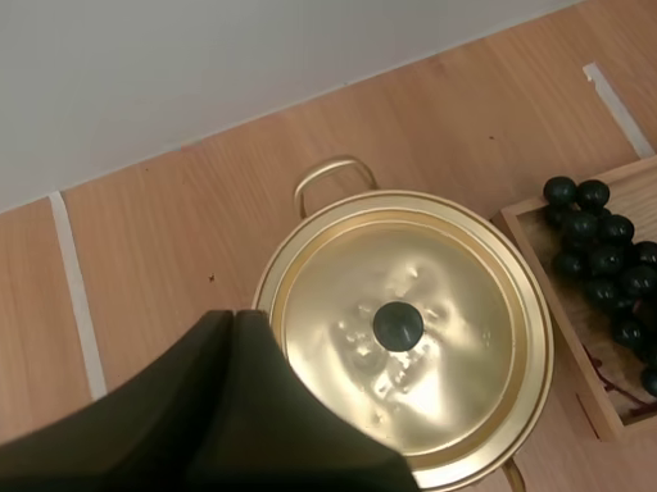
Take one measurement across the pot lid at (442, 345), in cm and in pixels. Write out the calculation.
Real size ≈ 17.1 cm
Endpoints: (305, 221), (532, 427)
Size in the image = √((532 − 305)² + (427 − 221)²) = 307 px
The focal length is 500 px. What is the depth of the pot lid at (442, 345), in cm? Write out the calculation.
Distance from the camera = focal length × real size ÷ size in the image = 500 × 17.1 ÷ 307 = 27.9 cm
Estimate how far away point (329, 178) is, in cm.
40.2
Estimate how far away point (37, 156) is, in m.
0.370
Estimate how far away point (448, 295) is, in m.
0.293
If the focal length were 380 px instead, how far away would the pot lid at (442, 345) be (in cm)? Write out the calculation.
Distance from the camera = focal length × real size ÷ size in the image = 380 × 17.1 ÷ 307 = 21.2 cm
